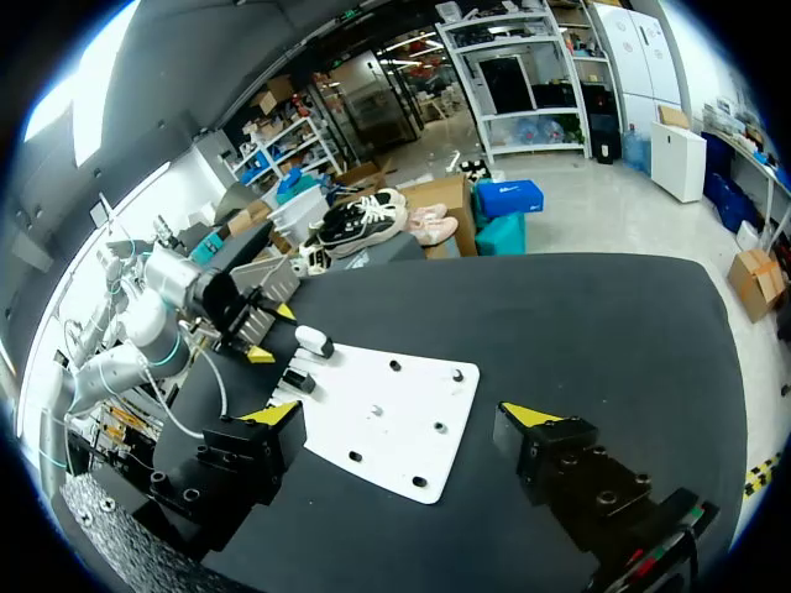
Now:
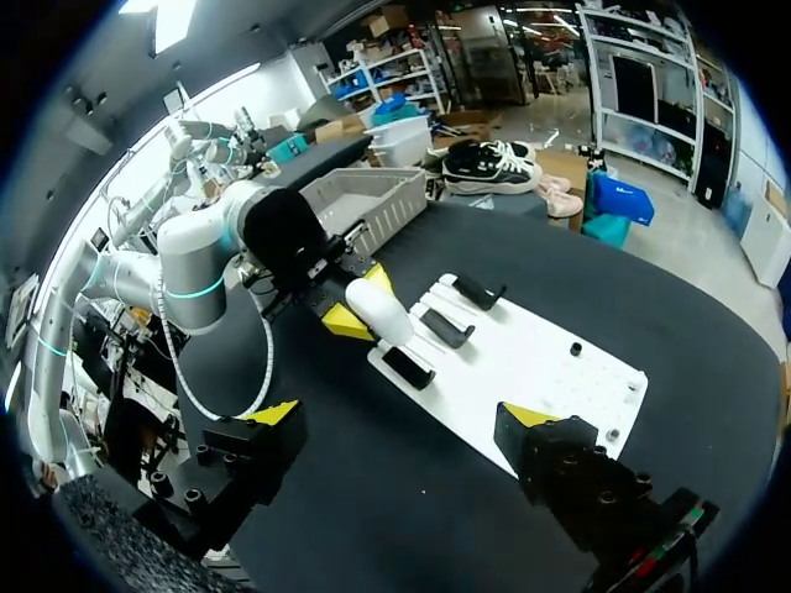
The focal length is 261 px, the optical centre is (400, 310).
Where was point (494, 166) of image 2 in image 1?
[360, 222]
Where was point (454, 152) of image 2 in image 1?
[328, 221]
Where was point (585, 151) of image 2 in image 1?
[466, 167]
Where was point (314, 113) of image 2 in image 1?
[226, 203]
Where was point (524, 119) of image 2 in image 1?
[419, 153]
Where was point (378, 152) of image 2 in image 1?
[284, 233]
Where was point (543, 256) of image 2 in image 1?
[378, 296]
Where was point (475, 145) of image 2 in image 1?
[343, 208]
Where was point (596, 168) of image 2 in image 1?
[479, 179]
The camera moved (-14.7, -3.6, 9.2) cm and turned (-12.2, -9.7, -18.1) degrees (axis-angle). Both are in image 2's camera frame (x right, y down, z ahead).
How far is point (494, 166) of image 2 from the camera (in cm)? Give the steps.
In image 1: (360, 222)
Lens distortion: too large to triangulate
Depth by eye ≈ 60.7 cm
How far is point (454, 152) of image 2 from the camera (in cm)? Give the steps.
In image 1: (328, 221)
Lens distortion: too large to triangulate
Depth by eye ≈ 68.4 cm
